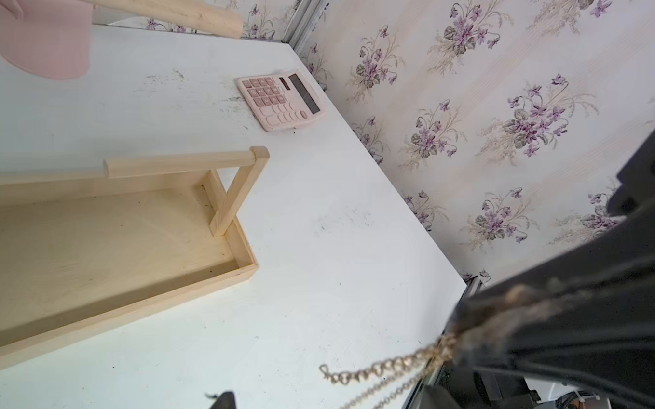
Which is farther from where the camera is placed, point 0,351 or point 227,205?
point 227,205

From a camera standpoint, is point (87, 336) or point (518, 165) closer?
point (87, 336)

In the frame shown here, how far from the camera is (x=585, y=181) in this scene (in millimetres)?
609

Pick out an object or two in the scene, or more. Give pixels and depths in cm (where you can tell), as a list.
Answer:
- necklace (378, 368)
- jewelry display stand (54, 255): 32.1 cm

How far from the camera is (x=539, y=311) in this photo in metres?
0.063

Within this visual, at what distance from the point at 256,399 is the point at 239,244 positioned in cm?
17.1

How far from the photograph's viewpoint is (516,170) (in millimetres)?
672

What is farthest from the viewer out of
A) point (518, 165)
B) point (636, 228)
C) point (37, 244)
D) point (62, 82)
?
point (518, 165)

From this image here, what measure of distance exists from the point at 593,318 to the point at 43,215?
43.5 centimetres

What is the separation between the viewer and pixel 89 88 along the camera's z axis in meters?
0.447

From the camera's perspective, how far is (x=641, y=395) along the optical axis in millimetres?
78

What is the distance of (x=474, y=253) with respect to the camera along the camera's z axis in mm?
765

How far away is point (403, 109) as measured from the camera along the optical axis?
777mm

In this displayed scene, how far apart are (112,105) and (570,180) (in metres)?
0.787

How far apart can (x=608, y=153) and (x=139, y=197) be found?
30.01 inches

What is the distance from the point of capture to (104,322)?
291 millimetres

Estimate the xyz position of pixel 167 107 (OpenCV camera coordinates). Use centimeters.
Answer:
(-24.2, -13.6, 50.5)

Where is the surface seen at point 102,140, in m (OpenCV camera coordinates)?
(-0.280, -0.073, 0.417)
